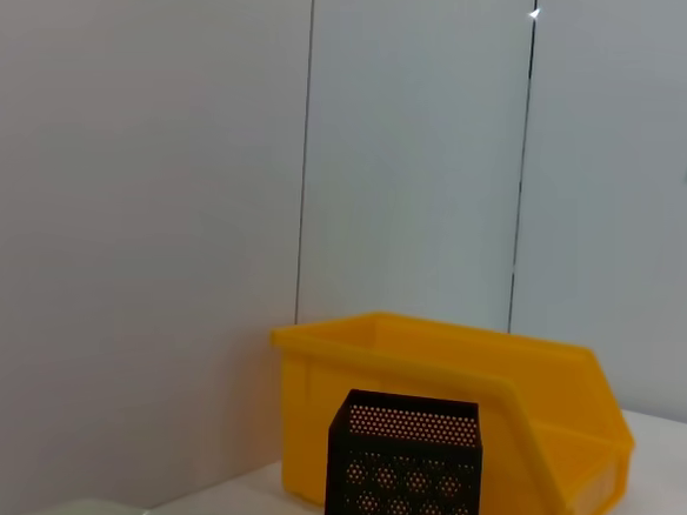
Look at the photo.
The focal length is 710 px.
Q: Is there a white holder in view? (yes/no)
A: No
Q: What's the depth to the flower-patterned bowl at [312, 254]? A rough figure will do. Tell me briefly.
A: I can't spot any flower-patterned bowl.
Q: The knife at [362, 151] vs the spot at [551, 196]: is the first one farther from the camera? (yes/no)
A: This photo doesn't show any knife.
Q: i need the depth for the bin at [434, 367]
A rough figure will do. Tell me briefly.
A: Looks like 43 centimeters.
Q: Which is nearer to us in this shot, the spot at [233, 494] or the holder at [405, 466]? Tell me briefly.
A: The closer one is the holder at [405, 466].
